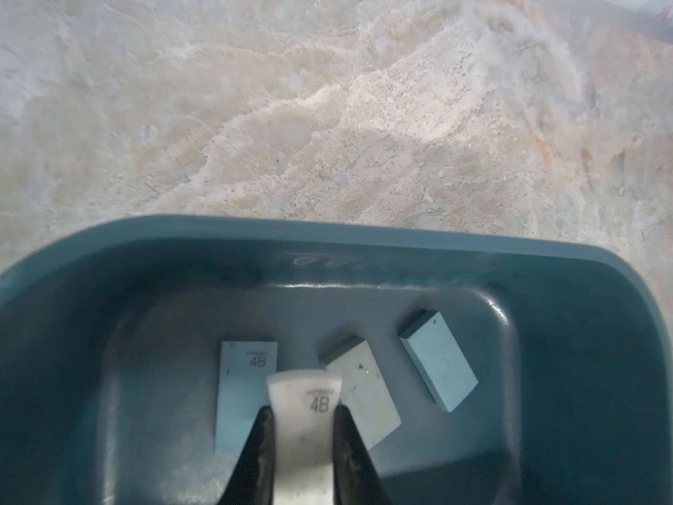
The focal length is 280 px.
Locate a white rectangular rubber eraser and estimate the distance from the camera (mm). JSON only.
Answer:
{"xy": [302, 389], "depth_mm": 89}

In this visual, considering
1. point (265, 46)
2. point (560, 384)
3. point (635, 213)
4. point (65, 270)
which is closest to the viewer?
point (65, 270)

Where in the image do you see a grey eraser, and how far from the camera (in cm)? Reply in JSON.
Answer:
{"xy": [367, 397], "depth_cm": 13.9}

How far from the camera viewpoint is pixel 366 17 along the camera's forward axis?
0.168 m

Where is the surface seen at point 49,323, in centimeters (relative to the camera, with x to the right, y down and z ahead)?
(-7.7, 1.8, 6.7)

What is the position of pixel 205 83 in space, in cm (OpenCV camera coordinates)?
(-6.4, -7.7, 13.2)

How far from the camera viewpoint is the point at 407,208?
170 millimetres

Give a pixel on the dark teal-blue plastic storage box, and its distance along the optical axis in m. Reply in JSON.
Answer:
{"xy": [300, 232], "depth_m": 0.077}

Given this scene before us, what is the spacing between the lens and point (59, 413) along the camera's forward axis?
0.271 feet

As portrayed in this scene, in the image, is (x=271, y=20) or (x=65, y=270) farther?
(x=271, y=20)

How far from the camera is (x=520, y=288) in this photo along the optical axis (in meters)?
0.168

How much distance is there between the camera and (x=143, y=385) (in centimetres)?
11.0

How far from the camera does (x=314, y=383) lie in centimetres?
9.0

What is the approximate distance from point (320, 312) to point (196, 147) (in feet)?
0.314

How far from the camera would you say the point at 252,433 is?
7.7cm

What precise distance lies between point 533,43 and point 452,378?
223 millimetres

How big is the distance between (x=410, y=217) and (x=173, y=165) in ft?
0.420

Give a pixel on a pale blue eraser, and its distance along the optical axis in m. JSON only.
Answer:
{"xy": [245, 384], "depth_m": 0.118}

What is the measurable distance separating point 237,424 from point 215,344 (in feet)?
0.108

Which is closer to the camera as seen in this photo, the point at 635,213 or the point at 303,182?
the point at 303,182

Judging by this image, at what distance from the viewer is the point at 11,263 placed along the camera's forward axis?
9.9cm
